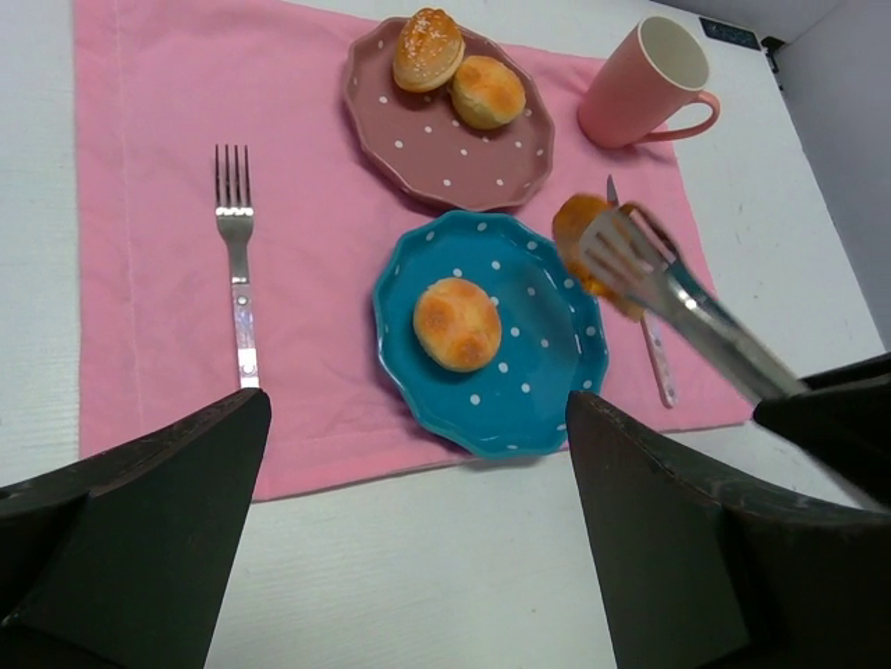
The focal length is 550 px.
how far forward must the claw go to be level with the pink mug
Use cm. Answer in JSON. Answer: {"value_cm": 38.4}
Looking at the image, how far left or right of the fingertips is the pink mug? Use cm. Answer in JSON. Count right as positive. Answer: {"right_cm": 18.9}
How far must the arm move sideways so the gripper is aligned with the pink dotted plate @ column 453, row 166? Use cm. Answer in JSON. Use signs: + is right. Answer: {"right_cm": 1.8}
